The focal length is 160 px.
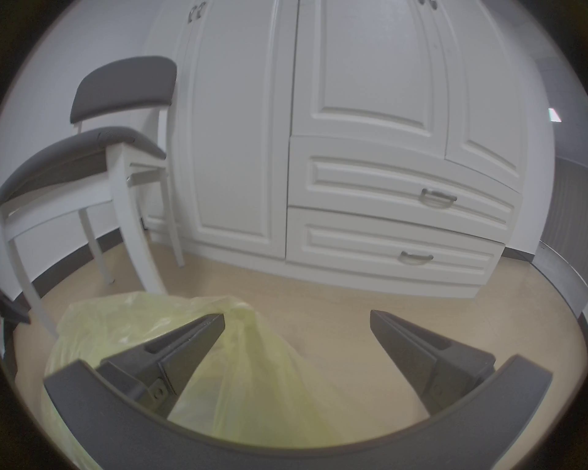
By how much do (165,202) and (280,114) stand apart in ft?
1.465

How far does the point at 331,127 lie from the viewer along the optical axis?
1.069ft

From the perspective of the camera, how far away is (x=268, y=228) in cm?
47.7

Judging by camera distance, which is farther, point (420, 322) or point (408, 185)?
point (420, 322)

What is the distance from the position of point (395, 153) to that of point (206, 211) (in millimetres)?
593

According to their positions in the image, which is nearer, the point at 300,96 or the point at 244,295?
the point at 300,96

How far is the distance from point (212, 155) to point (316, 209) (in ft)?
1.166

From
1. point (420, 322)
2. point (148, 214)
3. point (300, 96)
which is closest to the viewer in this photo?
point (300, 96)

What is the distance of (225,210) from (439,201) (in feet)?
2.051

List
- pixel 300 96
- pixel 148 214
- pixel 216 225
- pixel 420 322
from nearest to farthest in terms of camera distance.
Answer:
pixel 300 96, pixel 420 322, pixel 216 225, pixel 148 214

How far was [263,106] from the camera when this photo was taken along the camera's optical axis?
33.6 cm

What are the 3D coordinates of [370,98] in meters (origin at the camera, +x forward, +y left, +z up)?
(0.276, -0.179, 0.318)

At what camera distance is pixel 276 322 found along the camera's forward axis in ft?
1.256

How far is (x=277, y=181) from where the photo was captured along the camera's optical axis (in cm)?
41.1

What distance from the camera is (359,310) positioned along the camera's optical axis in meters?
0.427

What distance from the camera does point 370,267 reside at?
0.451 metres

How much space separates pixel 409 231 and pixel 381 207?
0.113m

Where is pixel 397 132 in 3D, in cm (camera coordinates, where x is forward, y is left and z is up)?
(29.2, -24.3, 24.2)

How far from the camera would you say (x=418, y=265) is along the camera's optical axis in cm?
40.8

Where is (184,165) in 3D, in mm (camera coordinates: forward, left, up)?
(455, 381, 241)

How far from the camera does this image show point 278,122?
13.63 inches

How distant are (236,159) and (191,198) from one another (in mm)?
238

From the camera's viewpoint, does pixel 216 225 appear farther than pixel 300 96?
Yes
